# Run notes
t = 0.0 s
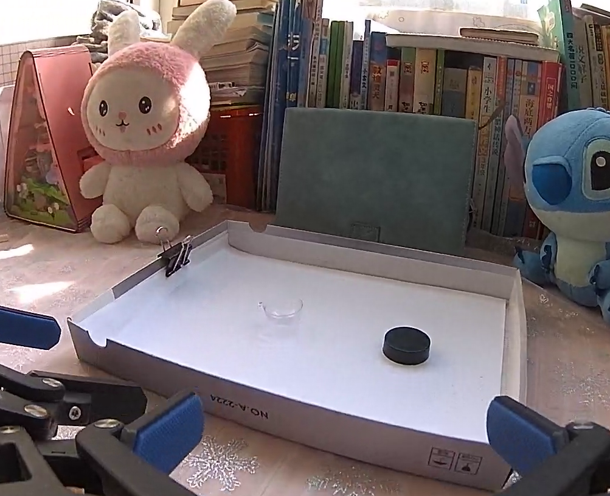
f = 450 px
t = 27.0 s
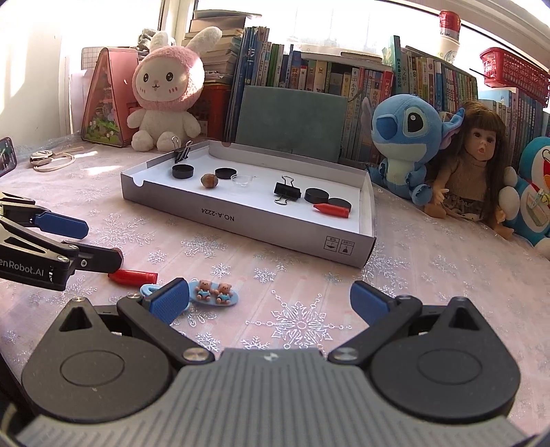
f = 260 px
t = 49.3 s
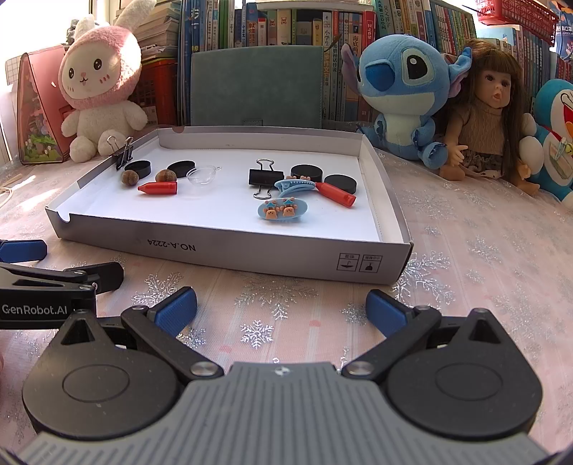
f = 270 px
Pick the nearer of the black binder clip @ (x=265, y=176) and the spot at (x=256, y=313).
The spot at (x=256, y=313).
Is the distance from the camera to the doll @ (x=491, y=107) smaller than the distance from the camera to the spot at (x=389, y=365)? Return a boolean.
False
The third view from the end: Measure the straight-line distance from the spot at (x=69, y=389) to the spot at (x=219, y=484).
10.6 centimetres.
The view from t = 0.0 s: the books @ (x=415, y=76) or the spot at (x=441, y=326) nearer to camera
The spot at (x=441, y=326).
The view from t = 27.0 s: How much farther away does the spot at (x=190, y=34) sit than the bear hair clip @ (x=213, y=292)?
34.4 centimetres.
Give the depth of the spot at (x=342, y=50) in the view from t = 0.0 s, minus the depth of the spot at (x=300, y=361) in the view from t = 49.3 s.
39.7 centimetres.
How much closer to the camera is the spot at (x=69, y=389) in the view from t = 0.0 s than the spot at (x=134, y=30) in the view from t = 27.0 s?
43.8 centimetres.
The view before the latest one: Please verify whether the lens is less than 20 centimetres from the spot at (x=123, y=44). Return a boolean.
False
